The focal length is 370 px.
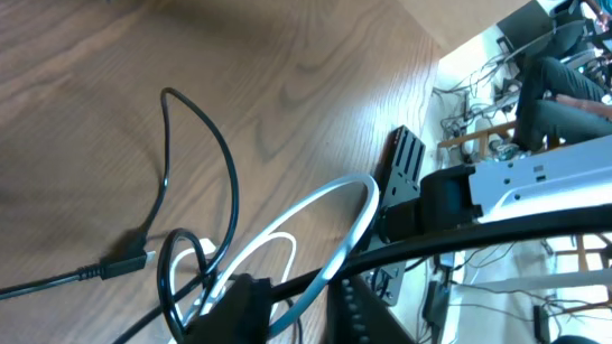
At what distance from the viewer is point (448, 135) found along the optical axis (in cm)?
275.2

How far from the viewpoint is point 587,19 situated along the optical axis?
9.902 feet

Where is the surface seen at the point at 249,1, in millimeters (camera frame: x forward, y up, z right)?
(541, 257, -85)

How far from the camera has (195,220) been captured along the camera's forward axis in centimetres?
38.1

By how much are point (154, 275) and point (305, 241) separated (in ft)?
0.596

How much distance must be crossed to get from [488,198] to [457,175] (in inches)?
1.65

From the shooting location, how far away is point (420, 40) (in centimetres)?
82.5

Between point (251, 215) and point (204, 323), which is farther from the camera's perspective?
point (251, 215)

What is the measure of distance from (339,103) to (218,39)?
209 millimetres

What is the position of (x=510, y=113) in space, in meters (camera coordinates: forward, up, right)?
(3.256, 0.523, 1.830)

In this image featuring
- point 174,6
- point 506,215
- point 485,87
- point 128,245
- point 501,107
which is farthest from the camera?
point 485,87

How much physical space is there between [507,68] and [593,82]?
7.125 ft

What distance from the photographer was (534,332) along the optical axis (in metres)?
2.407

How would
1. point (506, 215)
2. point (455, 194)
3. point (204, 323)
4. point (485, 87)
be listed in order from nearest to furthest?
point (204, 323), point (506, 215), point (455, 194), point (485, 87)

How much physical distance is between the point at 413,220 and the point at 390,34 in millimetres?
471

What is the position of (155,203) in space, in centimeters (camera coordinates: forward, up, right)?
(36.2, -3.1, -15.1)

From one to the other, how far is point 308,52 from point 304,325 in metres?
0.403

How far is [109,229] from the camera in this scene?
1.085 ft

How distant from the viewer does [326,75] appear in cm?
58.9

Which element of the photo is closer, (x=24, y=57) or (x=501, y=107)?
(x=24, y=57)

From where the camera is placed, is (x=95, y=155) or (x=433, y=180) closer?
(x=95, y=155)

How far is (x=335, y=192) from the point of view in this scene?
0.510 meters

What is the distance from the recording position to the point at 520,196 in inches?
13.49
